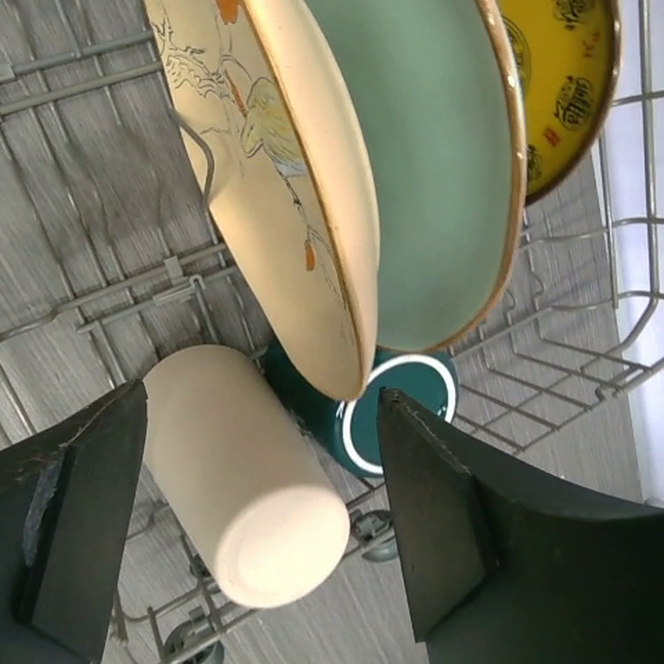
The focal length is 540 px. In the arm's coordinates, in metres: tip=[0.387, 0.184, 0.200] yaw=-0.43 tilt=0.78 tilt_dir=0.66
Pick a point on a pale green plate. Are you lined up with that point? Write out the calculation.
Pale green plate: at (421, 152)
Going straight down, the gripper lands at: (137, 306)
Error right in the image ≈ 0.078 m
Error up in the image ≈ 0.072 m
Image right, in the arm's axes = (cos(yaw), sin(yaw)) = (cos(-0.43), sin(-0.43)) = (0.909, -0.417)
Image up, in the arm's axes = (-sin(yaw), cos(yaw)) = (0.417, 0.909)
Move = error right × image right + error up × image up = 0.078 × (0.909, -0.417) + 0.072 × (0.417, 0.909) = (0.101, 0.033) m
Target = tip + move = (0.387, 0.184) + (0.101, 0.033) = (0.488, 0.217) m
Distance to move = √(0.101² + 0.033²) = 0.106 m
Lined up (within 0.02 m)? 0.106 ≥ 0.02, so no
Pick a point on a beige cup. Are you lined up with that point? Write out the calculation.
Beige cup: at (248, 477)
Going straight down, the gripper lands at: (137, 306)
Error right in the image ≈ 0.019 m
Error up in the image ≈ -0.054 m
Image right, in the arm's axes = (cos(yaw), sin(yaw)) = (cos(-0.43), sin(-0.43)) = (0.909, -0.417)
Image up, in the arm's axes = (-sin(yaw), cos(yaw)) = (0.417, 0.909)
Move = error right × image right + error up × image up = 0.019 × (0.909, -0.417) + (-0.054) × (0.417, 0.909) = (-0.005, -0.057) m
Target = tip + move = (0.387, 0.184) + (-0.005, -0.057) = (0.382, 0.127) m
Distance to move = √((-0.005)² + (-0.057)²) = 0.057 m
Lined up (within 0.02 m)? 0.057 ≥ 0.02, so no
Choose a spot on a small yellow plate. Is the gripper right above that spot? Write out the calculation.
Small yellow plate: at (559, 83)
Going straight down, the gripper lands at: (137, 306)
Error right in the image ≈ 0.176 m
Error up in the image ≈ 0.112 m
Image right, in the arm's axes = (cos(yaw), sin(yaw)) = (cos(-0.43), sin(-0.43)) = (0.909, -0.417)
Image up, in the arm's axes = (-sin(yaw), cos(yaw)) = (0.417, 0.909)
Move = error right × image right + error up × image up = 0.176 × (0.909, -0.417) + 0.112 × (0.417, 0.909) = (0.207, 0.028) m
Target = tip + move = (0.387, 0.184) + (0.207, 0.028) = (0.594, 0.212) m
Distance to move = √(0.207² + 0.028²) = 0.209 m
Lined up (within 0.02 m)? 0.209 ≥ 0.02, so no
